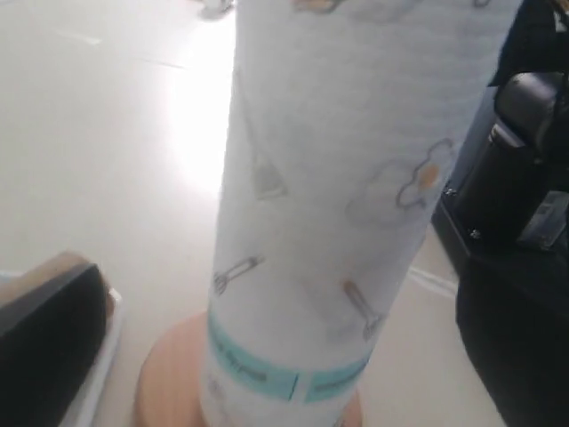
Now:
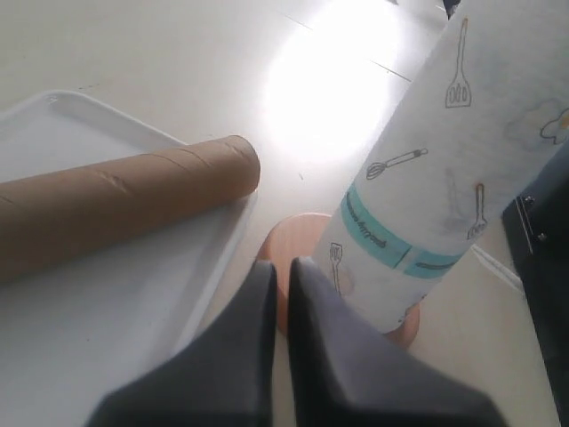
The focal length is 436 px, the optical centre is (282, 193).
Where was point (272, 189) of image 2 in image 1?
[150, 292]
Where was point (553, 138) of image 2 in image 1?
[419, 202]
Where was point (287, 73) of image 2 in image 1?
[158, 127]
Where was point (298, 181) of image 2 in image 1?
[184, 266]
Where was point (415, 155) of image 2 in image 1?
[252, 264]
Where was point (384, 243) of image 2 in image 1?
[264, 375]
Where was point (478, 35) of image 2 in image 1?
[262, 94]
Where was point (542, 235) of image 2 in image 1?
[475, 232]
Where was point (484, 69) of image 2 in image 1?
[287, 141]
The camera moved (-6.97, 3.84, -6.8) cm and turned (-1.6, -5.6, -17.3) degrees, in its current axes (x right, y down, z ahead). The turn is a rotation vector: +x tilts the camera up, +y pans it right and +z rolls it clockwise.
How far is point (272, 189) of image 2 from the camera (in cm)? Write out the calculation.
Match in image 1: (150, 292)
Lens distortion: small
With the camera's turn undone = (150, 292) rotated by (1.6, 5.6, 17.3) degrees = (175, 241)
Parallax in x = 175 - 272 = -97 px
Pixels from centre = 175 - 282 = -107 px
Depth = (focal length * move right - pixels from centre * move ahead) / parallax = (436 * (-6.97) - (-107) * (-6.8)) / (-97) = (-3038.92 - 727.6) / (-97) = -3766.52 / (-97) = 38.8 cm
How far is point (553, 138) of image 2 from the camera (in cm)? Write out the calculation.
Match in image 1: (419, 202)
Lens distortion: small
With the camera's turn undone = (419, 202) rotated by (1.6, 5.6, 17.3) degrees = (459, 238)
Parallax in y = 238 - 138 = 100 px
Pixels from centre = 238 - 193 = 45 px
Depth = (focal length * move down - pixels from centre * move ahead) / parallax = (436 * 3.84 - 45 * (-6.8)) / 100 = (1674.24 - (-306)) / 100 = 1980.24 / 100 = 19.8 cm
